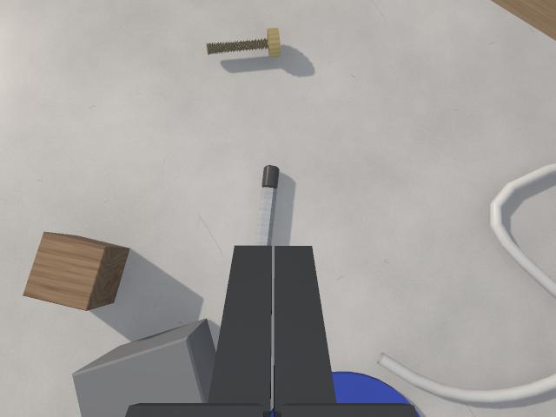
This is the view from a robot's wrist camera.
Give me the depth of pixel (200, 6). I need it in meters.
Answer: Roughly 0.200 meters.
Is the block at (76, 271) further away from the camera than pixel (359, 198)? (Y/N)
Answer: N.
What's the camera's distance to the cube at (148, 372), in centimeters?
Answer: Roughly 13.1 centimeters.
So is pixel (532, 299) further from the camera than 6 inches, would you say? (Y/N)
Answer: Y.
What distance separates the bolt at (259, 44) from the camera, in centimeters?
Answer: Roughly 18.8 centimeters.
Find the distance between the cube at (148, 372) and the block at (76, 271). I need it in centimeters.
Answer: Roughly 5.5 centimeters.
